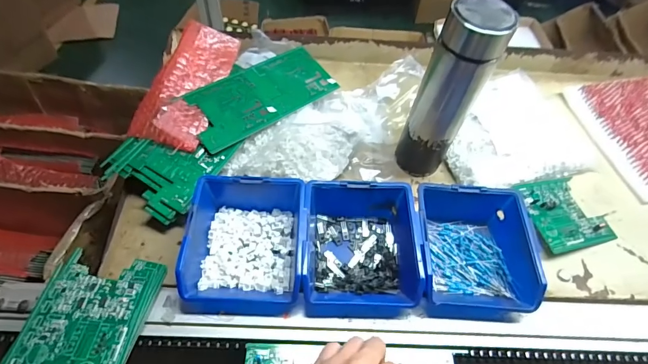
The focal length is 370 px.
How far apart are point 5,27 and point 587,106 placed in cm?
174.5

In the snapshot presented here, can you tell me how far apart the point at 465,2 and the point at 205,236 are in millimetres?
355

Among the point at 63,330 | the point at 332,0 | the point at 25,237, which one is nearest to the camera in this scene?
the point at 63,330

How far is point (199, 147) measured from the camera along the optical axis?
0.465 m

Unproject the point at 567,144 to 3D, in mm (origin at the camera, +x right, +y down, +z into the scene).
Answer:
(344, -53, 531)

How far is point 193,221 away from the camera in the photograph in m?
0.388

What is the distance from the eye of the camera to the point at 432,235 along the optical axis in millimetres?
455

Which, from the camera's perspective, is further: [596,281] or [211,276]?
[596,281]

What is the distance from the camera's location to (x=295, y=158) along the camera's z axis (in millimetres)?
480

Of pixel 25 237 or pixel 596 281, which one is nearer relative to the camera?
pixel 596 281

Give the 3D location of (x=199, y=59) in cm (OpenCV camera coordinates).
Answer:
(-16.9, -16.7, 51.0)

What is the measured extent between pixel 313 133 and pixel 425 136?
0.470 ft

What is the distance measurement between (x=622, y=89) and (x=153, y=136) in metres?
0.723

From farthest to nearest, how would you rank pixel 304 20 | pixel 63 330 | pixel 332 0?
pixel 332 0
pixel 304 20
pixel 63 330

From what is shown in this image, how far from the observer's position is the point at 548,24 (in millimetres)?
1552

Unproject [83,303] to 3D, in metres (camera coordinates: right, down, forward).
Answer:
(-0.227, 0.114, 0.353)

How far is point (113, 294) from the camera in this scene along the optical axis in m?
0.361

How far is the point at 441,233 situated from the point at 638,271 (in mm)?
242

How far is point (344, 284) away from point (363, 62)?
38.4cm

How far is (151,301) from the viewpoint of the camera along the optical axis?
14.57 inches

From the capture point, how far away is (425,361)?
1.217 ft

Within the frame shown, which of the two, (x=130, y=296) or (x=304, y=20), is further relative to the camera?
(x=304, y=20)

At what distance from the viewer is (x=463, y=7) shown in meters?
0.343
